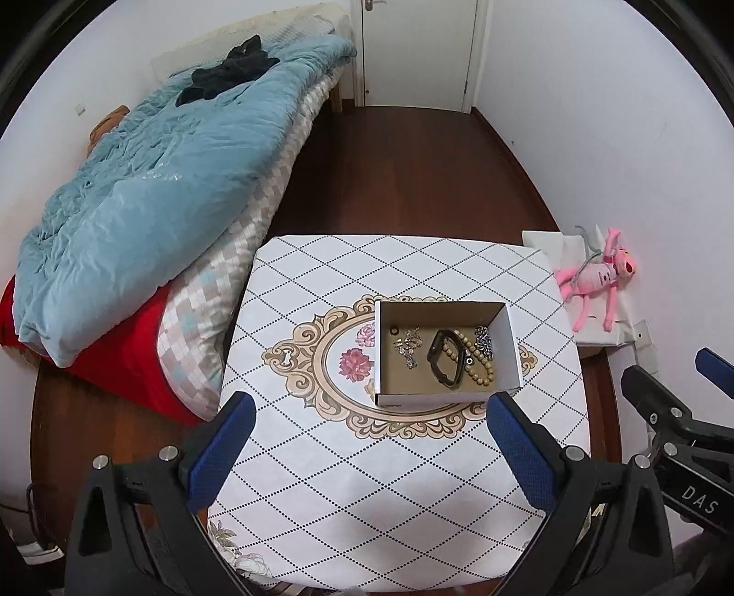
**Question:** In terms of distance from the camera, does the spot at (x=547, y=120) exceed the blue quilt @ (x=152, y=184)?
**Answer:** Yes

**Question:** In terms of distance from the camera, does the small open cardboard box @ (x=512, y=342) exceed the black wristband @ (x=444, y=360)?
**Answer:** No

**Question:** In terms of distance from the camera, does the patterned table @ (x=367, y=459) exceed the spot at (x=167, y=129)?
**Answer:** No

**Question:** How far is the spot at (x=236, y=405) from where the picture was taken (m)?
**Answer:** About 0.094 meters from the camera.

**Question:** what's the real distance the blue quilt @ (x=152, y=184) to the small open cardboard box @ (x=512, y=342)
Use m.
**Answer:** That's roughly 0.630 meters.

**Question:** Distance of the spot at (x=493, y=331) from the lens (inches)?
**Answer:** It's roughly 15.1 inches from the lens.

